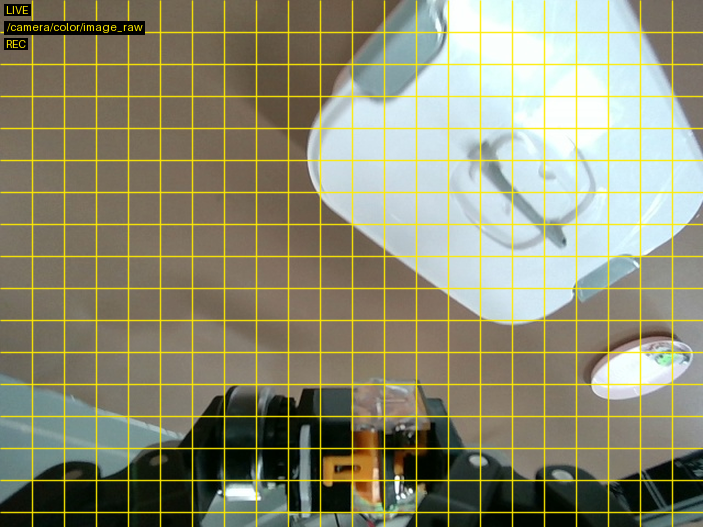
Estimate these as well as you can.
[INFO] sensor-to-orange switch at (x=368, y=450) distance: 12.0 centimetres
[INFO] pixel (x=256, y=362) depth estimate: 70.4 centimetres
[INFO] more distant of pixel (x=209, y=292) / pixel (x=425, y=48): pixel (x=209, y=292)
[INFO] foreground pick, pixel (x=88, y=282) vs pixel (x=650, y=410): pixel (x=88, y=282)
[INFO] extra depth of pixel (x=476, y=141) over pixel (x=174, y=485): 22.1 centimetres
